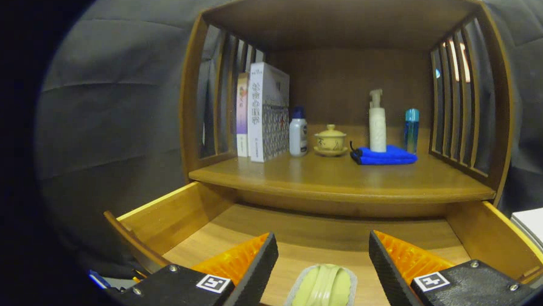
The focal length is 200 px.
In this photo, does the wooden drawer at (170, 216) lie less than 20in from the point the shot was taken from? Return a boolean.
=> True
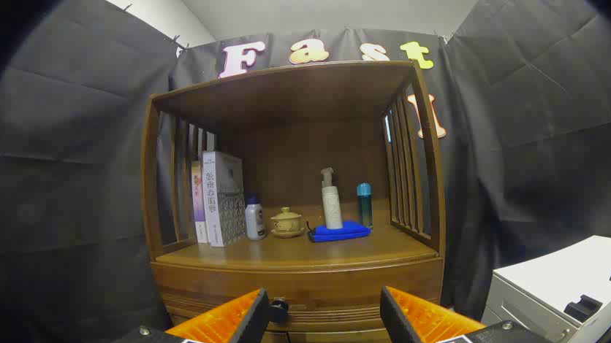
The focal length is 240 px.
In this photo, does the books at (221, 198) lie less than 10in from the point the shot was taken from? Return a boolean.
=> False
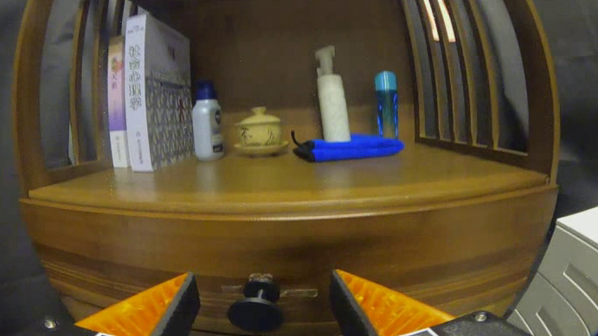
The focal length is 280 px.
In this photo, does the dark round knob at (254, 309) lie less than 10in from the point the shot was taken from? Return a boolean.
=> True
